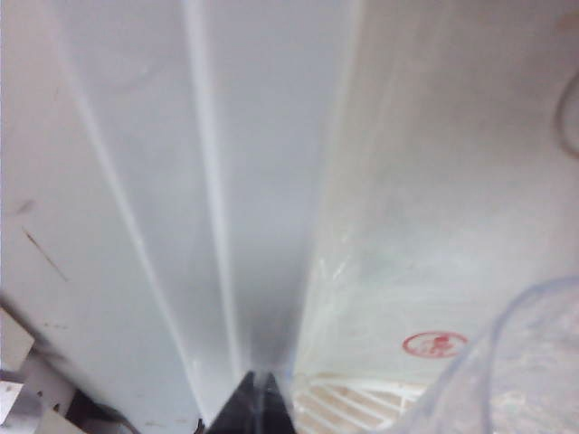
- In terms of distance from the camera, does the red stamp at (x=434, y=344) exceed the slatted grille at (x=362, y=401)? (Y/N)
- N.
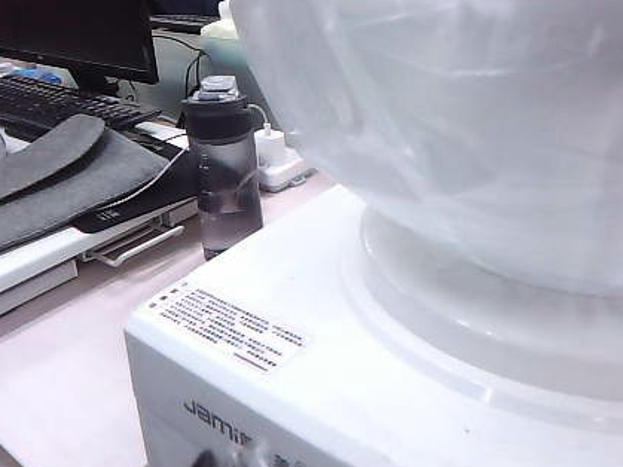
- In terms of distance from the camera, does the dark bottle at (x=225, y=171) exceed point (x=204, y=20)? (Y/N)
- N.
